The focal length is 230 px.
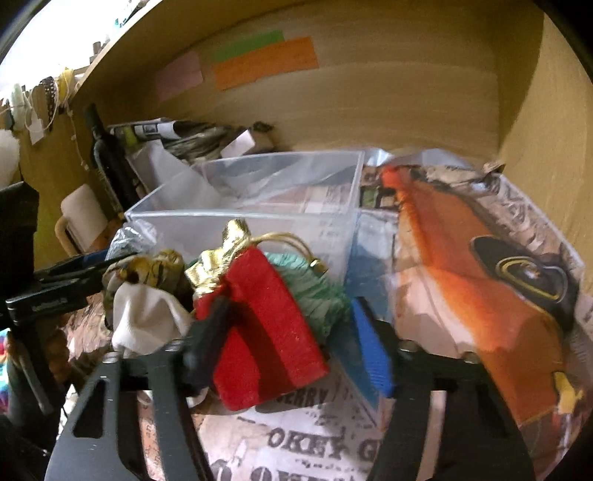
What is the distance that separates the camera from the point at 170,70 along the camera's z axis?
0.35m

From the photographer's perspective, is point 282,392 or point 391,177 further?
point 391,177

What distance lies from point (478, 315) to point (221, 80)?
52.5 cm

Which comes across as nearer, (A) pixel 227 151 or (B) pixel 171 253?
(B) pixel 171 253

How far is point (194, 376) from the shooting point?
0.06m

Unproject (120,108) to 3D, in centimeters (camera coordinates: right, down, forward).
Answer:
(-42.5, -34.1, 37.1)

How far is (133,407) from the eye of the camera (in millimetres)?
51

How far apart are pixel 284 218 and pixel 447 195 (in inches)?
10.70

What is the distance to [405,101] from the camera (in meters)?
0.28

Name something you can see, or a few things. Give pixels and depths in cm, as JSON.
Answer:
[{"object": "green fabric", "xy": [318, 292], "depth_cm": 12.8}, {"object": "white cloth", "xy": [145, 322], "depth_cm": 10.8}, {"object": "shelf floor", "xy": [481, 281], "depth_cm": 15.1}]

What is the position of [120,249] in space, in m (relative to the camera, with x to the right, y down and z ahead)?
(-0.158, 0.004, 0.168)

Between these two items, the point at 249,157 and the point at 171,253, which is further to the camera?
the point at 249,157

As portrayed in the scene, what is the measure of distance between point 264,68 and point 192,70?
171 mm

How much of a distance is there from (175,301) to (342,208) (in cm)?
23.4

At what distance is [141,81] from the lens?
37.5 cm

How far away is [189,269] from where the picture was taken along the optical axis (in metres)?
0.13

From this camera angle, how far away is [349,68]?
0.28m

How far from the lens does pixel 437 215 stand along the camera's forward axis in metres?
0.24
